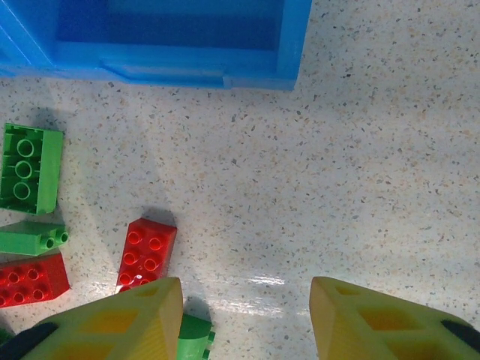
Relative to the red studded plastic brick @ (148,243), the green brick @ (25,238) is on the left in the image.
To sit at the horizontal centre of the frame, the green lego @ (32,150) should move right.
